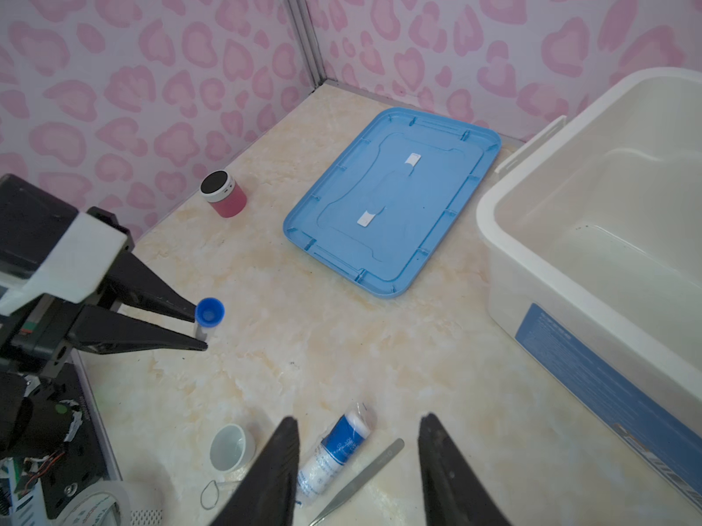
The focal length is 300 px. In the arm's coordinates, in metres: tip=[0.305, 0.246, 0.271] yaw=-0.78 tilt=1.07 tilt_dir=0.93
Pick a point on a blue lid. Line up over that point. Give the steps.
Blue lid: pixel (392, 204)
Going straight down, the gripper lands at: (414, 457)
Error right in the image: about 0.003 m
Error up in the image: about 0.324 m
Image right, in the arm's axes = (cos(yaw), sin(yaw)) = (cos(-0.78), sin(-0.78)) = (0.711, -0.703)
Image up, in the arm's axes = (-sin(yaw), cos(yaw)) = (0.703, 0.711)
Move = error right * image right + error up * image up = 0.003 * (0.711, -0.703) + 0.324 * (0.703, 0.711) = (0.230, 0.228) m
Goal = tip + move = (0.305, 0.246) + (0.230, 0.228) = (0.535, 0.474) m
Distance to move = sqrt(0.230^2 + 0.228^2) = 0.324 m
Lined up to begin with (within 0.02 m)? 0.324 >= 0.02, so no
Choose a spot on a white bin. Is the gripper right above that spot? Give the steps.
White bin: pixel (530, 255)
Going straight down, the gripper lands at: (414, 457)
Error right in the image: about 0.105 m
Error up in the image: about 0.105 m
Image right, in the arm's axes = (cos(yaw), sin(yaw)) = (cos(-0.78), sin(-0.78)) = (0.711, -0.703)
Image up, in the arm's axes = (-sin(yaw), cos(yaw)) = (0.703, 0.711)
Move = error right * image right + error up * image up = 0.105 * (0.711, -0.703) + 0.105 * (0.703, 0.711) = (0.148, 0.001) m
Goal = tip + move = (0.305, 0.246) + (0.148, 0.001) = (0.453, 0.247) m
Distance to move = sqrt(0.148^2 + 0.001^2) = 0.148 m
Lined up (within 0.02 m)? 0.148 >= 0.02, so no
